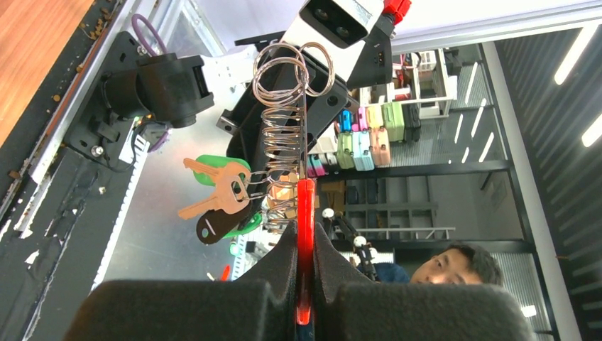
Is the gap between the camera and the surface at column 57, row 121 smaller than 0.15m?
Nope.

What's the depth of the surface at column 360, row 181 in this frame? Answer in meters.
Approximately 4.39m.

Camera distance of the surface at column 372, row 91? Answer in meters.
Approximately 4.05m.

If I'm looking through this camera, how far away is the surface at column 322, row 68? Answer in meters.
Approximately 0.23m.

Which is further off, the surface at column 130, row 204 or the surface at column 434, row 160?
The surface at column 434, row 160.

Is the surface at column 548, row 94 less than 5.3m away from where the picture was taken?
Yep.

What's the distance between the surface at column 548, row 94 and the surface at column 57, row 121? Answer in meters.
Approximately 3.91m.

